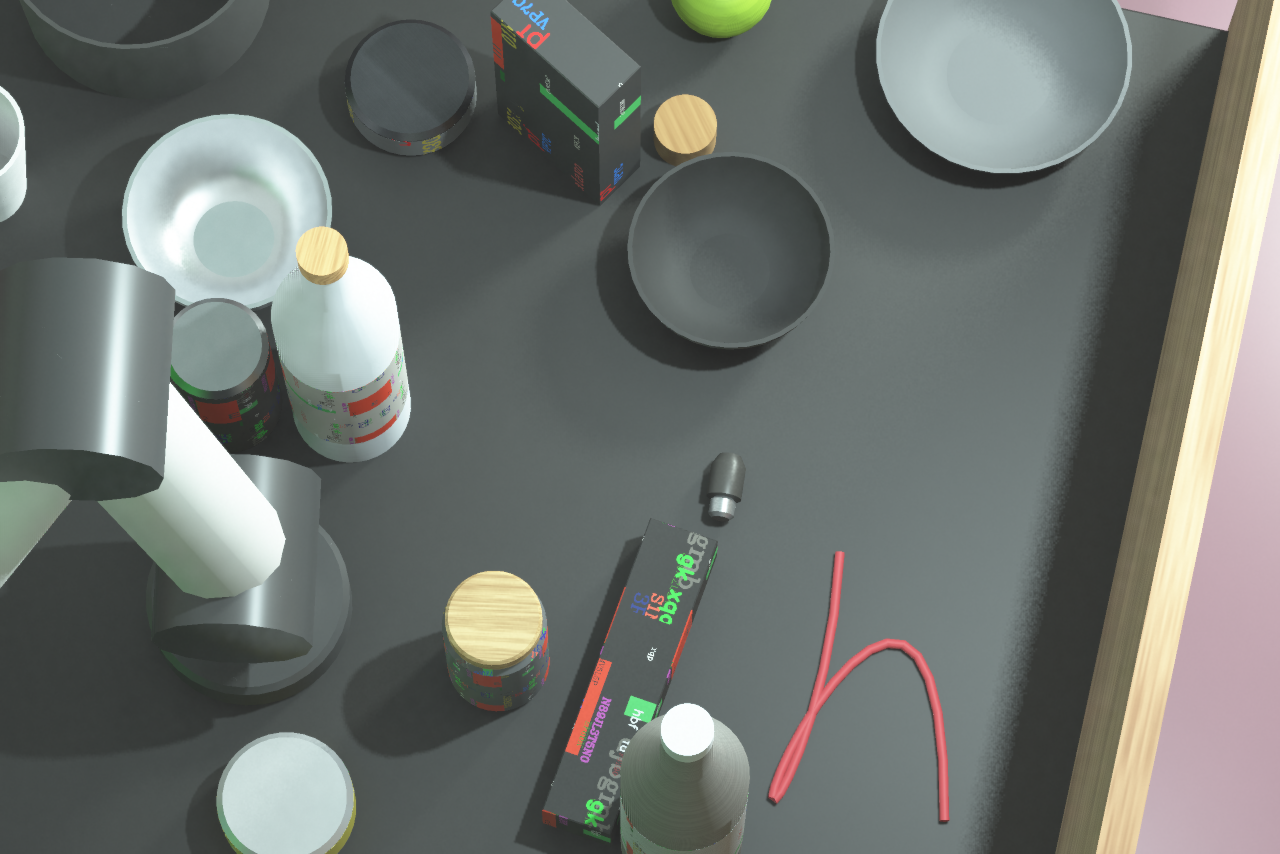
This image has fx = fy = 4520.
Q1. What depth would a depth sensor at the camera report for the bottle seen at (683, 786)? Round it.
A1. 2.6 m

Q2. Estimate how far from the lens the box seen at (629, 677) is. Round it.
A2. 2.8 m

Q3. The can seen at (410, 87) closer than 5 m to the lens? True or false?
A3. true

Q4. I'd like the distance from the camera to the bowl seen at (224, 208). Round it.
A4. 2.9 m

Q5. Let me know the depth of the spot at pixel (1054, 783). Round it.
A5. 2.8 m

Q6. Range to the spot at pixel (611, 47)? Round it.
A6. 2.8 m

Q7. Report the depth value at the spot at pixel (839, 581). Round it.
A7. 2.9 m

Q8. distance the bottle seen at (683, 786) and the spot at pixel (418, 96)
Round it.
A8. 0.6 m

